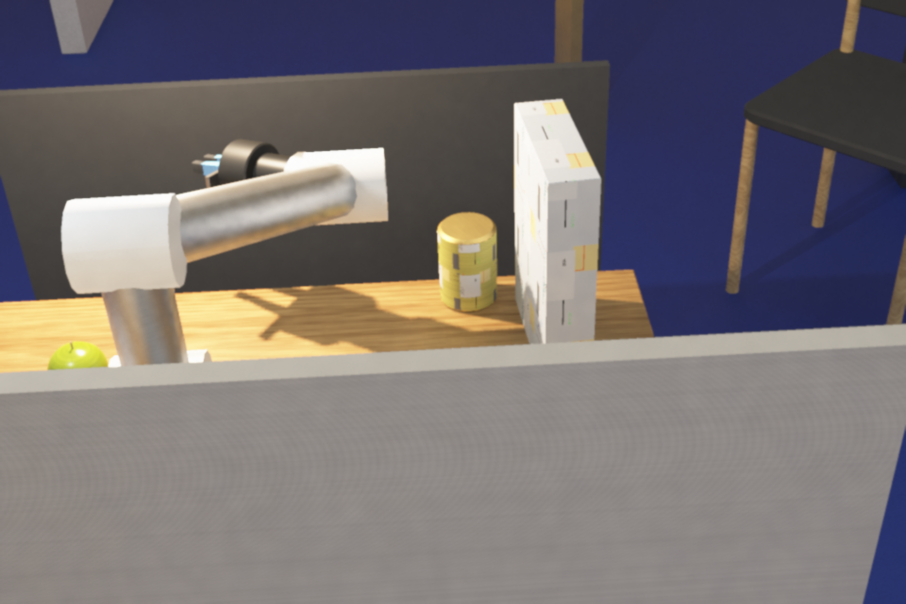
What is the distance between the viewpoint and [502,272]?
6.543ft

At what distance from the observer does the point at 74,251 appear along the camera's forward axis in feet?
3.471

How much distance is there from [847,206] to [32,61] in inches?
103.03

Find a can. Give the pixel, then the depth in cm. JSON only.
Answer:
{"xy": [467, 261], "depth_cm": 149.9}

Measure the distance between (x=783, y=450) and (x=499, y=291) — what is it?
2.830 feet

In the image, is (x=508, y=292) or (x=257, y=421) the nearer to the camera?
(x=257, y=421)

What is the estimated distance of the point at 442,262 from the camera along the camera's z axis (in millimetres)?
1523

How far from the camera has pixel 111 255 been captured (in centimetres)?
106.1

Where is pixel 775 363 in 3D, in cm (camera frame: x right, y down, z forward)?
(18.8, 3.6, 70.2)

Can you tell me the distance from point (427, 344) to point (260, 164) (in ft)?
0.988

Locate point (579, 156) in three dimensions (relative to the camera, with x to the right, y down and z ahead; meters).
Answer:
(0.137, -0.157, 1.296)

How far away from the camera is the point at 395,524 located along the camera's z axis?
76.3 cm

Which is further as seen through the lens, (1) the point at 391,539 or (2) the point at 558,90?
(2) the point at 558,90

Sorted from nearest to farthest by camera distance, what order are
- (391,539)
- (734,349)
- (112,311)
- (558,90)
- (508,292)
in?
1. (734,349)
2. (391,539)
3. (112,311)
4. (508,292)
5. (558,90)

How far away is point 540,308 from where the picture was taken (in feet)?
4.522

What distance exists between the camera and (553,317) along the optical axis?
135.0 centimetres

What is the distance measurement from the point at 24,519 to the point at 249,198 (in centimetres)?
53.3

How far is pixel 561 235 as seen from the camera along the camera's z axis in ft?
4.227
